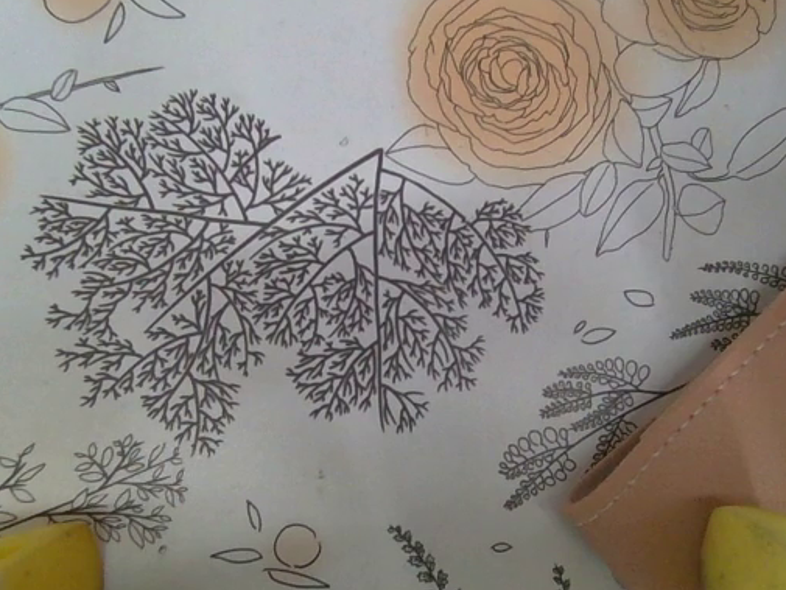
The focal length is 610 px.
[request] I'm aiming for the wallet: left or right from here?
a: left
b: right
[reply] b
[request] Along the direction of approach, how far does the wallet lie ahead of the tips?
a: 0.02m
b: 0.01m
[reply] b
